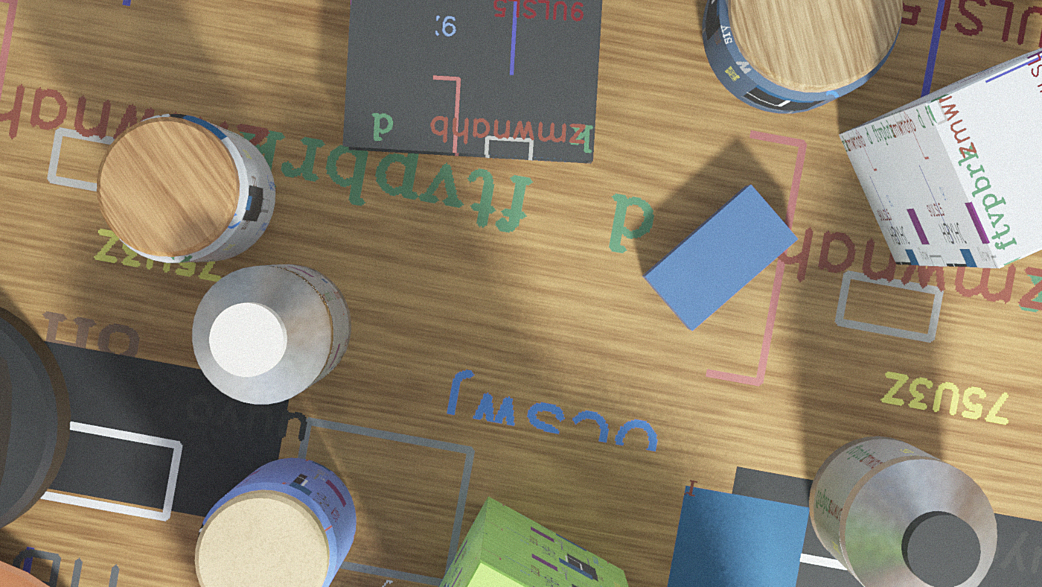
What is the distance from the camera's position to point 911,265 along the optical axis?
3.124 ft

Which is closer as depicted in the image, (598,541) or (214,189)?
(214,189)

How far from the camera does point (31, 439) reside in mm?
919

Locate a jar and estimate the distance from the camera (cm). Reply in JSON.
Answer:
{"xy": [277, 529], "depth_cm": 82.9}

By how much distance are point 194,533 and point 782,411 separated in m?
0.291

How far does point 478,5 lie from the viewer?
0.917m

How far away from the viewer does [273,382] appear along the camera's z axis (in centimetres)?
83.1

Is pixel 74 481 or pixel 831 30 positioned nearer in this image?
pixel 831 30

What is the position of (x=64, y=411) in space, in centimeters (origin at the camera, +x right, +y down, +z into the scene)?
(-21.7, 5.6, 93.7)

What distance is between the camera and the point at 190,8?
3.115ft

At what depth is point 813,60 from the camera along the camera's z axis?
0.844 meters

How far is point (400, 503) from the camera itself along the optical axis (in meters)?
0.955

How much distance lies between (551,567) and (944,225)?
0.716ft

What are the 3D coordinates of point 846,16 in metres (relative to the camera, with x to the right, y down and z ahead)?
(0.140, -0.119, 0.844)

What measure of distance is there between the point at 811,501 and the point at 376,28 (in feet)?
1.005

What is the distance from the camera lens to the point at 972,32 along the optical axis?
950 mm

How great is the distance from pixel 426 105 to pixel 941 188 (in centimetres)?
25.5

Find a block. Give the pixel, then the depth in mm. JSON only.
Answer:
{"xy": [720, 257], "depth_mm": 928}
